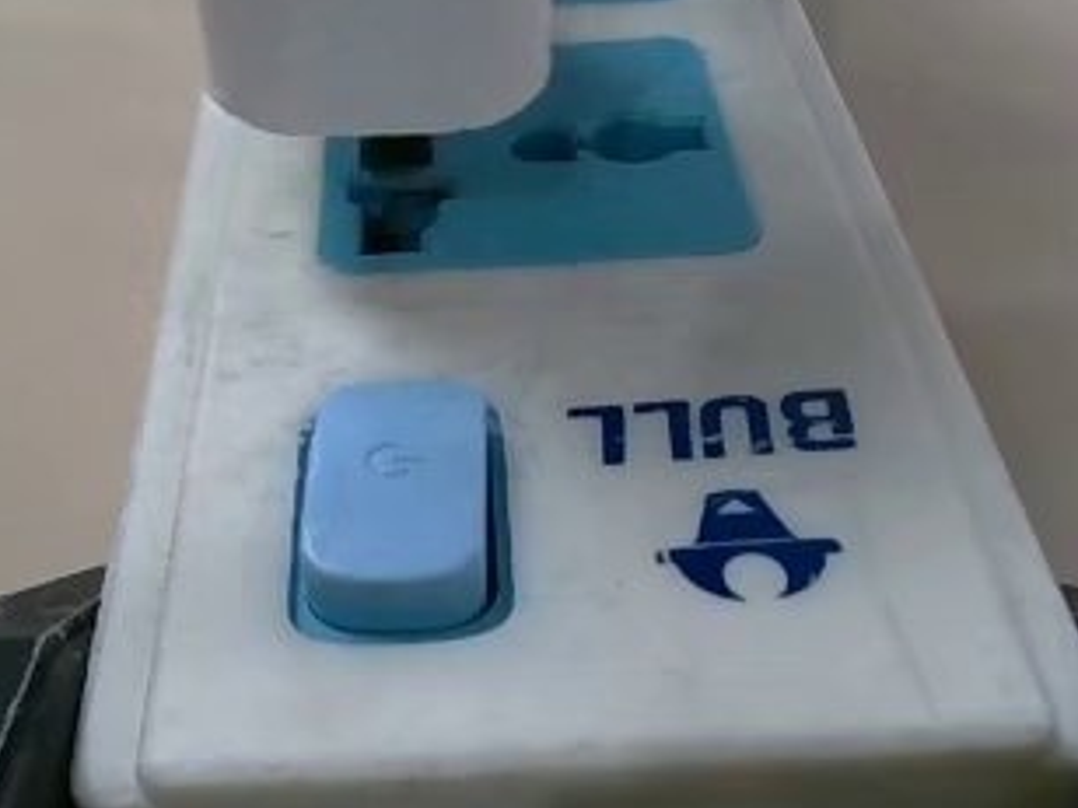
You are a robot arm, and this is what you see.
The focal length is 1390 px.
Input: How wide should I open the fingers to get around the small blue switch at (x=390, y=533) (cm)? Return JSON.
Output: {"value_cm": 1.1}
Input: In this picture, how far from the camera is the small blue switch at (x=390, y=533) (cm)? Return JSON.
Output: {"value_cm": 7.8}
